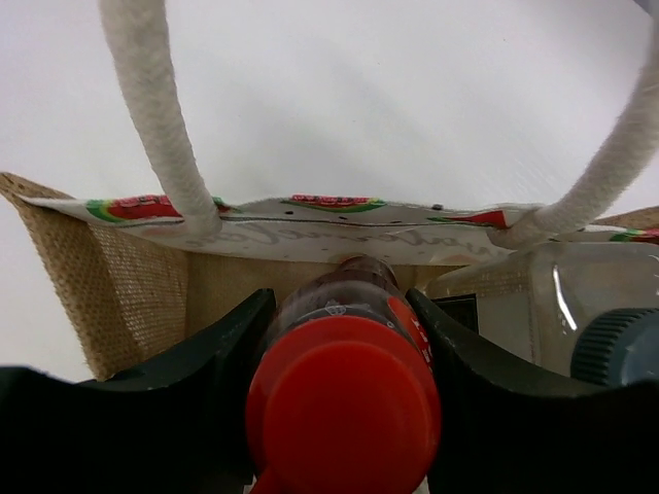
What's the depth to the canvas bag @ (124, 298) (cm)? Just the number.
15.5
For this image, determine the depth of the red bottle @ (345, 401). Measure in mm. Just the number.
70
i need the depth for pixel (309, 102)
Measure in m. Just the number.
0.293
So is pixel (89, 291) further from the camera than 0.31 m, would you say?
nope
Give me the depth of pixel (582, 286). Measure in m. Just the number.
0.111
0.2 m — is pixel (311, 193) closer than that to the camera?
nope
